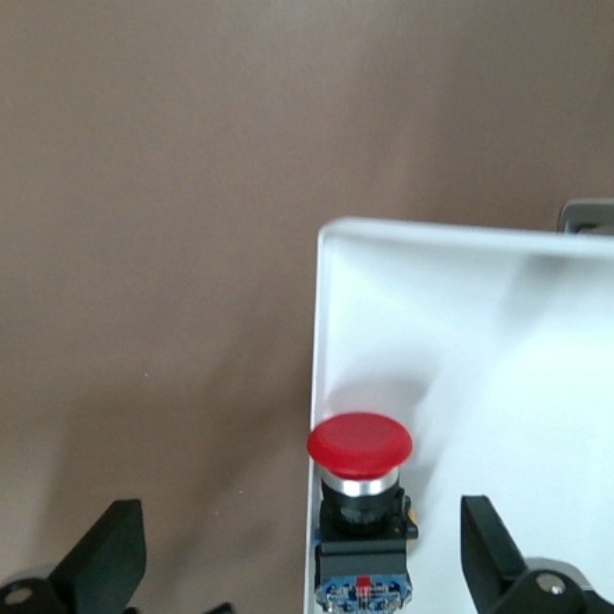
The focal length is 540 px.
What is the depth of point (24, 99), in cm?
32.4
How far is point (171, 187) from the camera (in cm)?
34.0
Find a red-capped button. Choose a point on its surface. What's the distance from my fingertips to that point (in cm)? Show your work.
Where the fingertips would meet: at (301, 507), depth ≈ 16.4 cm
Red-capped button: at (359, 447), depth ≈ 20.0 cm
Forward = object depth − fingertip depth = 20.0 − 16.4 = 3.6 cm
Right of the fingertips ≈ 1.9 cm
Down from the fingertips ≈ -0.9 cm
Straight-line distance = √(forward² + right² + down²) = √(3.6² + 1.9² + (-0.9)²) = 4.2 cm
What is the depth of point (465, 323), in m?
0.210
